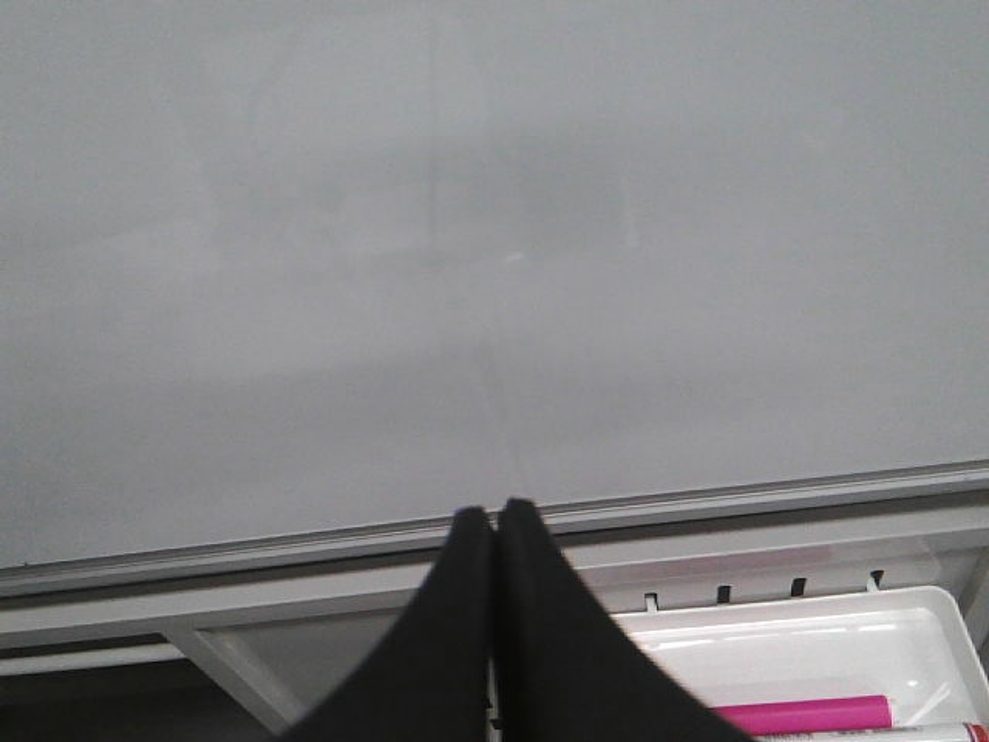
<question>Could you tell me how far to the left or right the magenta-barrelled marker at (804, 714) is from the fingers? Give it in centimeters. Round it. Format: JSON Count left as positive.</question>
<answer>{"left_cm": -16}</answer>
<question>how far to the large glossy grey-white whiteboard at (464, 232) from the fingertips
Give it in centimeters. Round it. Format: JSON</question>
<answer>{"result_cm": 15}</answer>
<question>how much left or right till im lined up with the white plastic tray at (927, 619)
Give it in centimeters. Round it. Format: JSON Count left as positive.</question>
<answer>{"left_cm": -24}</answer>
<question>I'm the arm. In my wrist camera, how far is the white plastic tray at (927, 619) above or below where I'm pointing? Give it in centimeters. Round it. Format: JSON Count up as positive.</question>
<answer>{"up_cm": -21}</answer>
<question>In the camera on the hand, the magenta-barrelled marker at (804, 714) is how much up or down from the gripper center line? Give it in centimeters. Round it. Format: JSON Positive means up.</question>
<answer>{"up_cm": -24}</answer>
